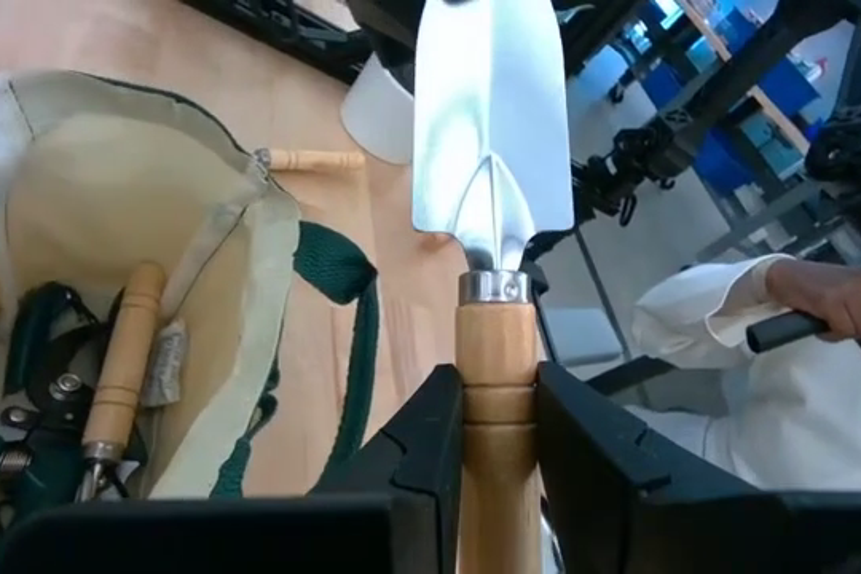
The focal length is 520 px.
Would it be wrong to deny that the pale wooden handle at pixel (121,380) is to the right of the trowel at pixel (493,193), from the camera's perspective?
no
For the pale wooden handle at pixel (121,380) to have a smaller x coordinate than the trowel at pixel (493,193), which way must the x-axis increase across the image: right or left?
right
